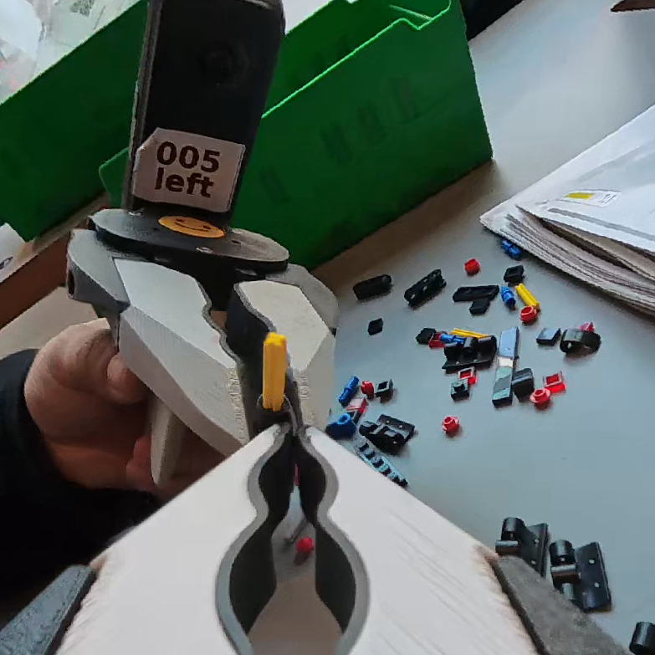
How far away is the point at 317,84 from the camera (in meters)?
0.441

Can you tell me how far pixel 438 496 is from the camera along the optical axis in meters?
0.265

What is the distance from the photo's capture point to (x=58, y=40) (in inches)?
25.68

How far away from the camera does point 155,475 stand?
20.8 centimetres

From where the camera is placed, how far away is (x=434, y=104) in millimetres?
464

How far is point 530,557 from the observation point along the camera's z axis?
0.216m

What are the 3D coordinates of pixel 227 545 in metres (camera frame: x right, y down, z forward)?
(-0.014, 0.033, 0.093)

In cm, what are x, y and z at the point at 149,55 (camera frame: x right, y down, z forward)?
(-6.0, -8.4, 25.6)

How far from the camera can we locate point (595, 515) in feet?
0.730

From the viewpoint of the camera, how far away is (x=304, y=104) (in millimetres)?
445

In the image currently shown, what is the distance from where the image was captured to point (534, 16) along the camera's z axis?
67.3 centimetres
